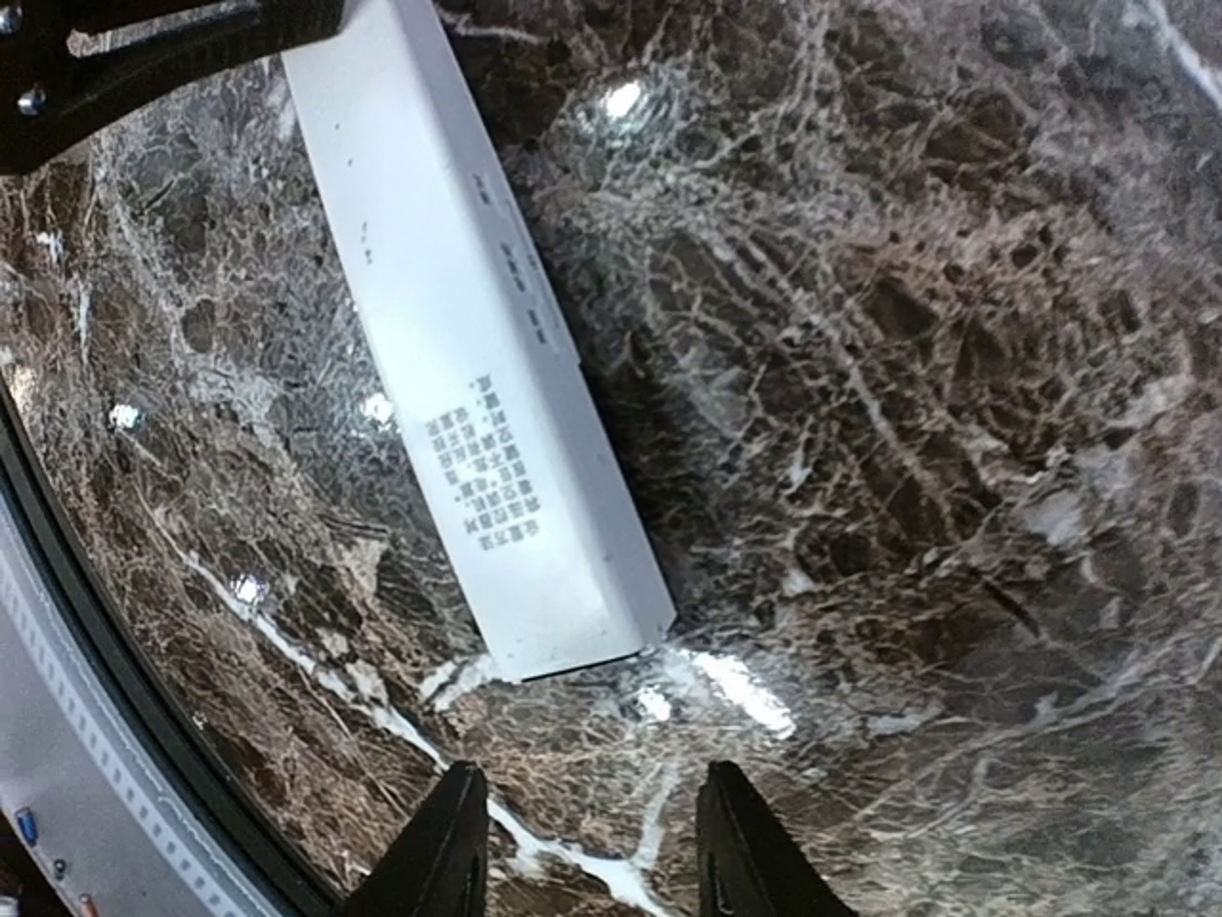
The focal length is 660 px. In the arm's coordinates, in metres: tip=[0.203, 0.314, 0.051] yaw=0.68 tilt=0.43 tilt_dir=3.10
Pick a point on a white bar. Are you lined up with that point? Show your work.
White bar: at (451, 291)
Where the gripper would land: (659, 679)
Error right in the picture ~ -0.029 m
Error up in the picture ~ 0.077 m
Picture right, in the arm's axes = (cos(yaw), sin(yaw)) = (cos(0.68), sin(0.68)) = (0.778, 0.629)
Picture up, in the arm's axes = (-sin(yaw), cos(yaw)) = (-0.629, 0.778)
Move = error right * picture right + error up * picture up = -0.029 * (0.778, 0.629) + 0.077 * (-0.629, 0.778) = (-0.071, 0.042) m
Goal = tip + move = (0.203, 0.314) + (-0.071, 0.042) = (0.132, 0.356) m
Length of the move = sqrt((-0.071)**2 + 0.042**2) = 0.082 m
Lined up (within 0.02 m)? 0.082 >= 0.02, so no
